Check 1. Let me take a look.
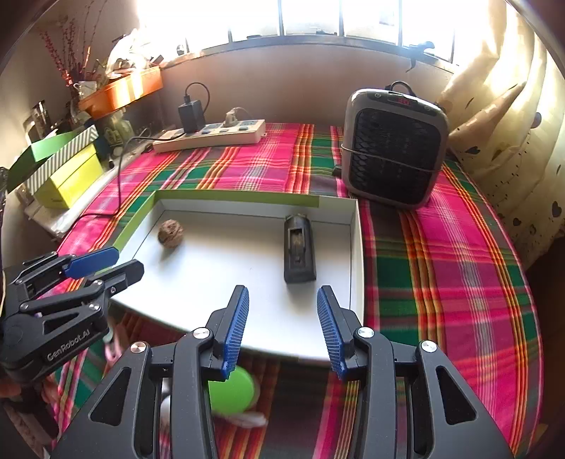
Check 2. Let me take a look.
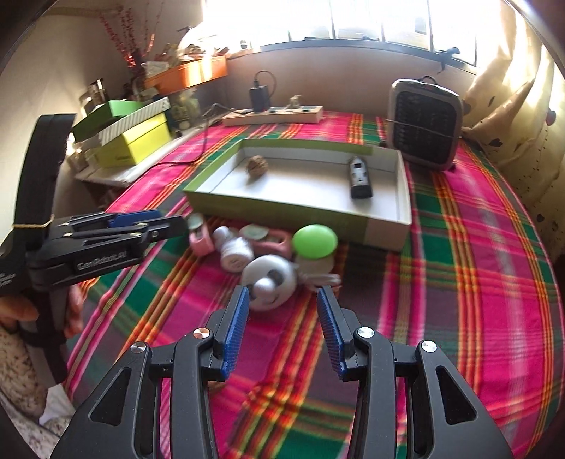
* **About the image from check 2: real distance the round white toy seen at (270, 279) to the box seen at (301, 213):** 6.7 cm.
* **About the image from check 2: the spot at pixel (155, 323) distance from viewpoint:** 16.0 cm.
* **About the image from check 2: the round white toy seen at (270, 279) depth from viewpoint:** 15.3 cm.
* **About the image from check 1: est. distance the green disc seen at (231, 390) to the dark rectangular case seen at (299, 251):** 11.8 cm.
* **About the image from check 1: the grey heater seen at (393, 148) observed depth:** 18.8 cm.
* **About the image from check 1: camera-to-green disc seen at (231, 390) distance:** 10.3 cm.
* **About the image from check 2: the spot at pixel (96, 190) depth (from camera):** 78.6 cm.
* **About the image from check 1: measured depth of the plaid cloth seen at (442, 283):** 16.8 cm.
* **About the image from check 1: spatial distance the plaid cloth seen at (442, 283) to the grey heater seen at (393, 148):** 14.4 cm.
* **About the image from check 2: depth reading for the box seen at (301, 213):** 19.0 cm.
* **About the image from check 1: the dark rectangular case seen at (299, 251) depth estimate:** 17.9 cm.
